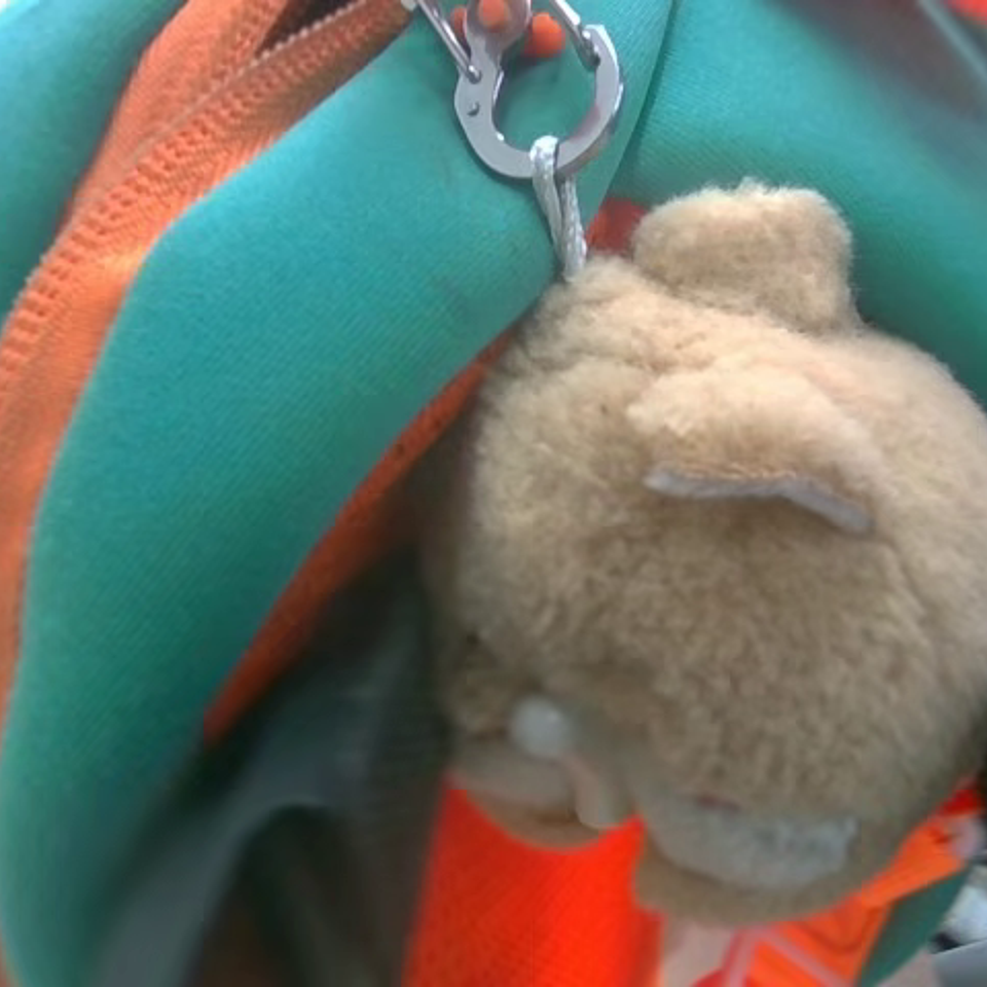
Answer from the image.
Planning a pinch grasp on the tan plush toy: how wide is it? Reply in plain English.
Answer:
The tan plush toy has a width of 0.063 m.
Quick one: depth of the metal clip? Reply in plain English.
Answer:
The distance between the lens and the metal clip is 0.074 m.
